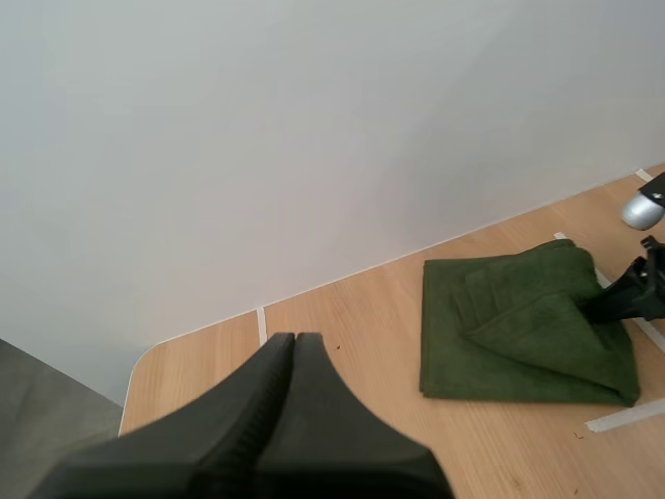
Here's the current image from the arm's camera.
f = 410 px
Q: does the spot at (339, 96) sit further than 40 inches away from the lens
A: No
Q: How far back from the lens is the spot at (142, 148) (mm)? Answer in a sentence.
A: Measured from the camera, the spot at (142, 148) is 414 millimeters away.
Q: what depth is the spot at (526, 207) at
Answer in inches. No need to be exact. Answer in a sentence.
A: From where the picture was taken, the spot at (526, 207) is about 24 inches away.
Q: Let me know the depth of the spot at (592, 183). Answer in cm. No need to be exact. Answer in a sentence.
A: From the lens, the spot at (592, 183) is about 60 centimeters away.
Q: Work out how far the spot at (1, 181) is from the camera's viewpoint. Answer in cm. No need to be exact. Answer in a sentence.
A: The range from the camera to the spot at (1, 181) is 41 centimeters.
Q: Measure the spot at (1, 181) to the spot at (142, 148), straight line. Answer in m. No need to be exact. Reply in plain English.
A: Straight-line distance, the spot at (1, 181) to the spot at (142, 148): 0.15 meters.
